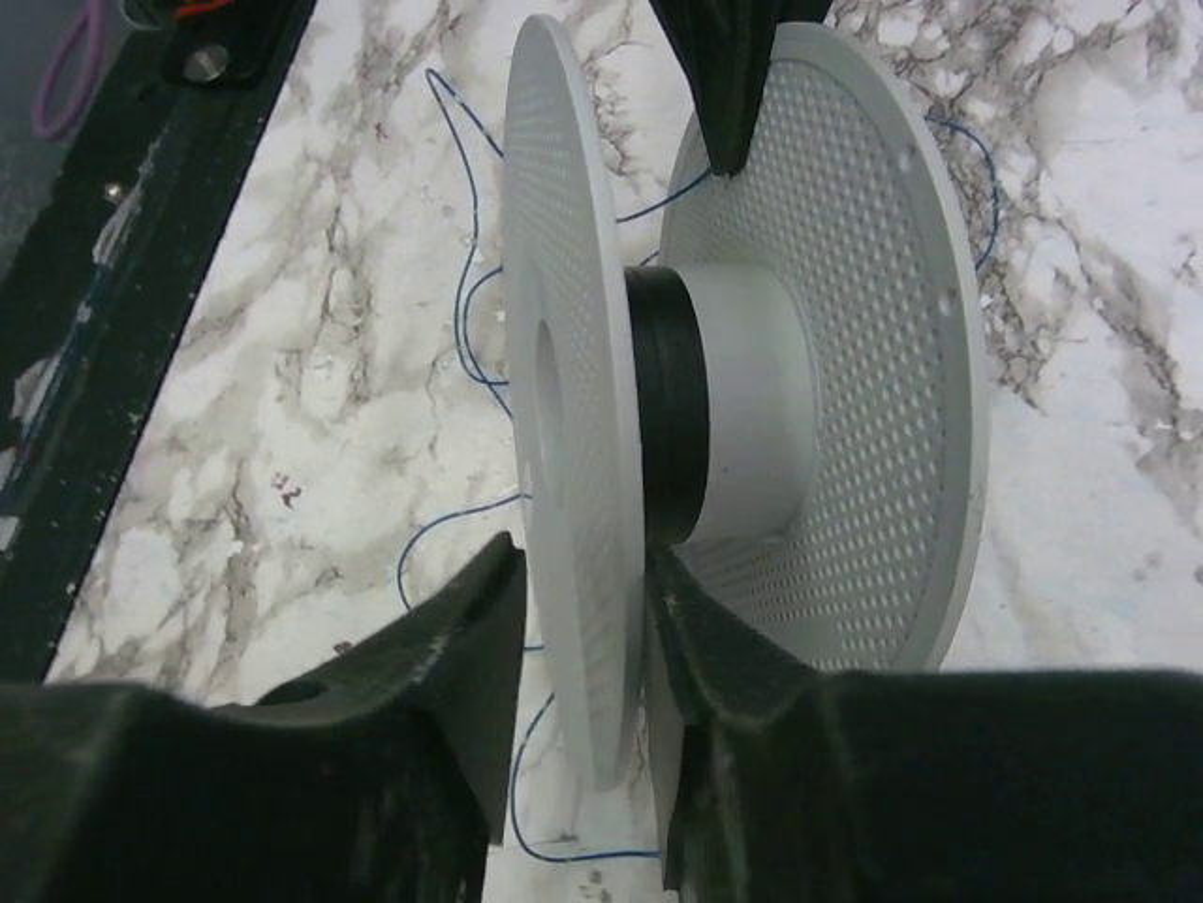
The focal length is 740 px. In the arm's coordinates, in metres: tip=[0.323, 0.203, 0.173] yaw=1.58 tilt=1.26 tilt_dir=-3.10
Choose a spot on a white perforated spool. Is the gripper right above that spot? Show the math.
White perforated spool: pixel (841, 205)
Going straight down, the gripper lands at: (585, 563)
Gap right in the picture ≈ 0.062 m
Gap up in the picture ≈ 0.078 m
Picture right, in the arm's axes = (cos(yaw), sin(yaw)) = (cos(1.58), sin(1.58)) = (-0.009, 1.000)
Picture up, in the arm's axes = (-sin(yaw), cos(yaw)) = (-1.000, -0.009)
Move = gap right × picture right + gap up × picture up = 0.062 × (-0.009, 1.000) + 0.078 × (-1.000, -0.009) = (-0.079, 0.061) m
Goal = tip + move = (0.323, 0.203) + (-0.079, 0.061) = (0.244, 0.264) m
Distance to move = √((-0.079)² + 0.061²) = 0.100 m
Lined up (within 0.02 m)? 0.100 ≥ 0.02, so no
